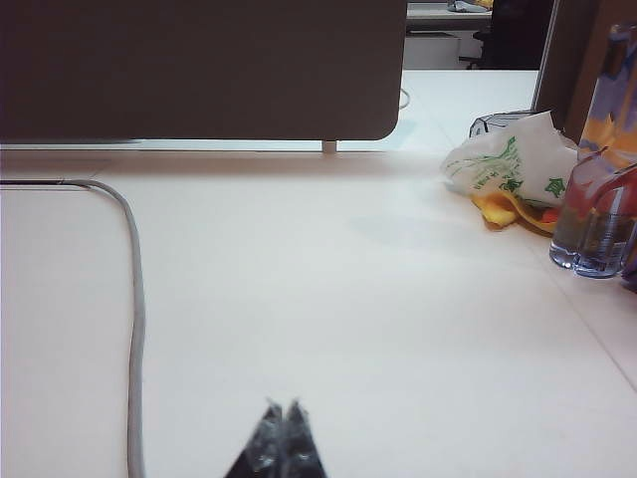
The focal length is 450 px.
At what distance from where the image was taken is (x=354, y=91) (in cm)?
60.5

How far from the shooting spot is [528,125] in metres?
0.437

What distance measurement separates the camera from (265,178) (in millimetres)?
599

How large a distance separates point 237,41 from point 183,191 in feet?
0.652

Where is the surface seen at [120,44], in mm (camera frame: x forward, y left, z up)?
(569, 254, 241)

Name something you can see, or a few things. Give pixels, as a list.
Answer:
- grey cable [135,319]

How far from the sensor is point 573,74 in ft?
1.867

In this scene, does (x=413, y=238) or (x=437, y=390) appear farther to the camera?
(x=413, y=238)

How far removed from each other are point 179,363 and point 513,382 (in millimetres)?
222

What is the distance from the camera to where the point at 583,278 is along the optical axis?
38.9cm

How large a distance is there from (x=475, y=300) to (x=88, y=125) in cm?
56.4

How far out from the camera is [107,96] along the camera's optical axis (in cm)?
60.8

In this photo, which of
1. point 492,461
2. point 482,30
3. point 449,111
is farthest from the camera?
point 482,30

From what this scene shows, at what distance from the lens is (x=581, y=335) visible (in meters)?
0.328

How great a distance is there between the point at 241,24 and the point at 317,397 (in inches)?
18.12

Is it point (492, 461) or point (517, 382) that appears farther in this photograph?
point (517, 382)

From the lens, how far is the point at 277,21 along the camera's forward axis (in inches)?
21.74

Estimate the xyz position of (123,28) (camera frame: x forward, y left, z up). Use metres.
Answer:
(0.557, 0.245, 0.256)
